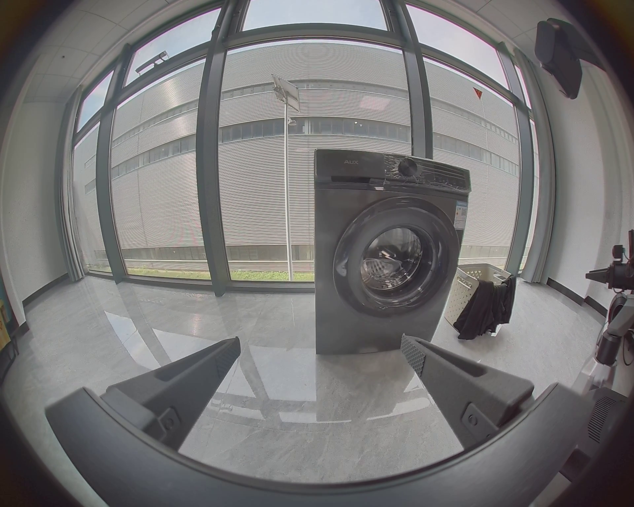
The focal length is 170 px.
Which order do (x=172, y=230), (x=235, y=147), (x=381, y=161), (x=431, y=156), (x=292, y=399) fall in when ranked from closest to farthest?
(x=381, y=161)
(x=292, y=399)
(x=431, y=156)
(x=235, y=147)
(x=172, y=230)

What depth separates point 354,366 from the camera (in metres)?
0.659

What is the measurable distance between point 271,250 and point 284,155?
68.2 centimetres

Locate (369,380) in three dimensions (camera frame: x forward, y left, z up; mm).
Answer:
(586, -220, -523)

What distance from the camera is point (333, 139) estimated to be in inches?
39.81

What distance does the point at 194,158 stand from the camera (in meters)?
1.018

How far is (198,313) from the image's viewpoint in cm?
97.8

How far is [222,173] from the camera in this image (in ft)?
3.510

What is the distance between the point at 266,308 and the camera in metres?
1.081

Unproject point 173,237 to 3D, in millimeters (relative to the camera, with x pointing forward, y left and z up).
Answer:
(1207, 1224, 138)

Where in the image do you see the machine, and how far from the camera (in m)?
[390, 252], 0.634 m

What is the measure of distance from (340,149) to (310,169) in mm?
670

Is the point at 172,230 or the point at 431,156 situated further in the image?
the point at 172,230

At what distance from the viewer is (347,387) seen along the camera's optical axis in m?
0.564

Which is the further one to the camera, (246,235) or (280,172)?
(246,235)

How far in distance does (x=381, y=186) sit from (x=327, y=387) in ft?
2.469

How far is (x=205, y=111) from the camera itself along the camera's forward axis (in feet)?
2.595

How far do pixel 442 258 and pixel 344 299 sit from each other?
0.386m
